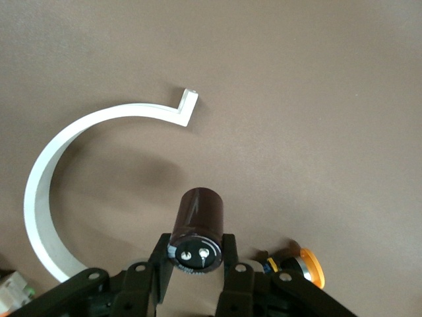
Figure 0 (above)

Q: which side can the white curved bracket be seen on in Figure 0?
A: Left
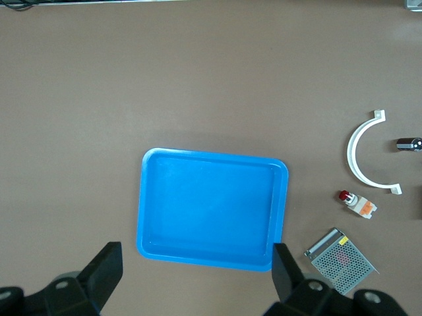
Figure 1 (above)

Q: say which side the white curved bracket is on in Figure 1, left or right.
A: Right
